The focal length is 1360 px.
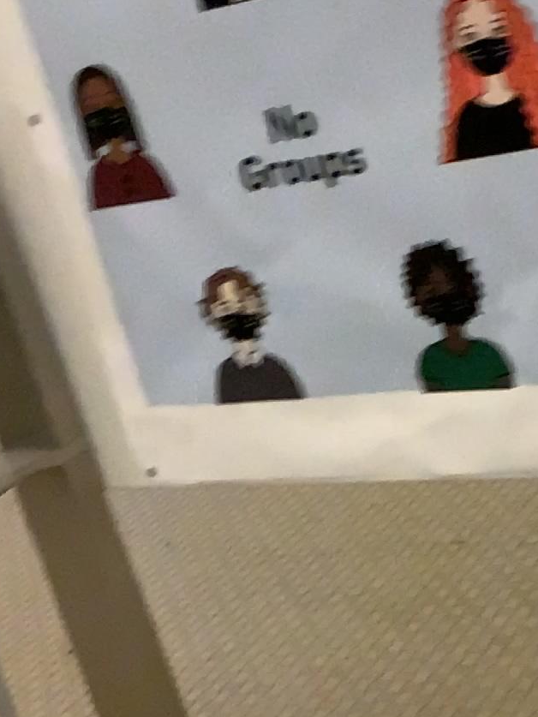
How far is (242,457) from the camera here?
1899mm

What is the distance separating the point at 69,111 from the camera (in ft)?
6.06

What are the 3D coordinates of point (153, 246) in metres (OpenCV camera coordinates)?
(-0.15, -0.15, 1.85)

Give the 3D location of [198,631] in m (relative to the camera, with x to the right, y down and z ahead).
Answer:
(-0.17, 0.66, 3.28)

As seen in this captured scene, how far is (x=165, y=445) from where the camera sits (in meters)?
1.96

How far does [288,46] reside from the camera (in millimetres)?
1642

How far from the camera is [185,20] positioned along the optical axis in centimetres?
170

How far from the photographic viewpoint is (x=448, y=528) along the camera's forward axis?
3476 mm

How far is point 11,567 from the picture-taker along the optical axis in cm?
401

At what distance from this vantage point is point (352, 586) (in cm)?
330

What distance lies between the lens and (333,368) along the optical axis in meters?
1.77

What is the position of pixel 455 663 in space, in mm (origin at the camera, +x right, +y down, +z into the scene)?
(387, 638, 2799)
